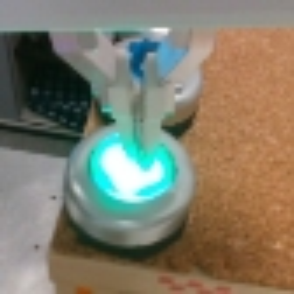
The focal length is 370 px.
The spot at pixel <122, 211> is 0.034 meters above the tabletop.
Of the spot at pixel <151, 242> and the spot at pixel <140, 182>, the spot at pixel <140, 182> is higher.
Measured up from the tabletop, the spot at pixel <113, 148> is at 0.040 meters.
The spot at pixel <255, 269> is 0.000 meters above the tabletop.
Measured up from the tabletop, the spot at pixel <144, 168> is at 0.040 meters.
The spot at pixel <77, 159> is 0.035 meters above the tabletop.
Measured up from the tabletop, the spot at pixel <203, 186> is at 0.000 meters.
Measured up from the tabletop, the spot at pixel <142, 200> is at 0.036 meters.
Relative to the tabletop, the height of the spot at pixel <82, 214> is 0.026 meters.
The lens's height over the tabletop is 0.187 meters.
